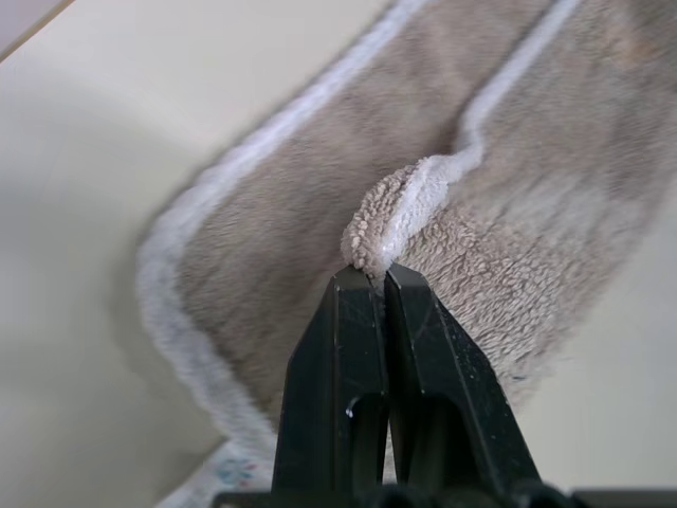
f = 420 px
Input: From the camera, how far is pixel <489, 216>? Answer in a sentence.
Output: Its depth is about 132 mm.
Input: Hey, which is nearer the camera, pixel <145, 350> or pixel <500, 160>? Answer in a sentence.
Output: Pretty sure it's pixel <145, 350>.
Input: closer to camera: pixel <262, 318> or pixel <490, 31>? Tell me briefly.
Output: Closer: pixel <262, 318>
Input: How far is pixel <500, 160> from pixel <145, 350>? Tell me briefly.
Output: 128 mm
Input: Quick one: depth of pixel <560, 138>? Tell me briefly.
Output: Around 157 mm.
